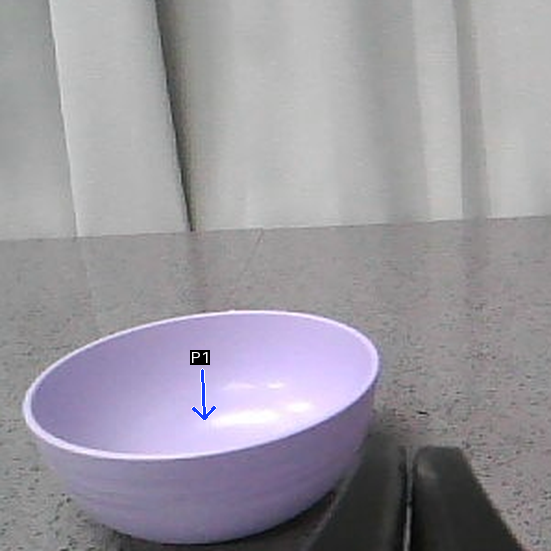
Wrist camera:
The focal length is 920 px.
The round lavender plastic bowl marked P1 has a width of 115 mm.
